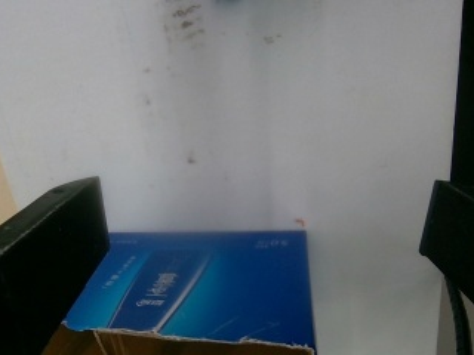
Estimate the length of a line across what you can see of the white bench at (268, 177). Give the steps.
True size ≈ 50.0 cm
Edges: (8, 177), (448, 177)
Size in pixels = 448 - 8 = 440 px
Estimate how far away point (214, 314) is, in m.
0.23
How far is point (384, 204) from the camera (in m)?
0.33
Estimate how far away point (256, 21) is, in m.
0.30
